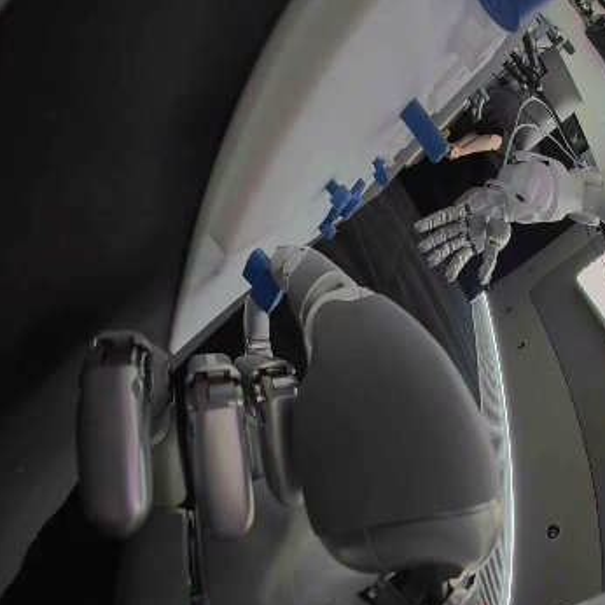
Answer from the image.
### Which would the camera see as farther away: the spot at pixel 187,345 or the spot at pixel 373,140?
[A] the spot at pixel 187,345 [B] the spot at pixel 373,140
A

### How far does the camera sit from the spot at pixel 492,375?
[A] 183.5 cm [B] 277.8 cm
A

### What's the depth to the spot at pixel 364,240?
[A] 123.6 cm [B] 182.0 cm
A

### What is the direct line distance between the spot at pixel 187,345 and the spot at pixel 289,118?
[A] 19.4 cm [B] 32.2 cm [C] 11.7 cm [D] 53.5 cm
A

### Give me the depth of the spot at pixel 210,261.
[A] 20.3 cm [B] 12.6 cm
B

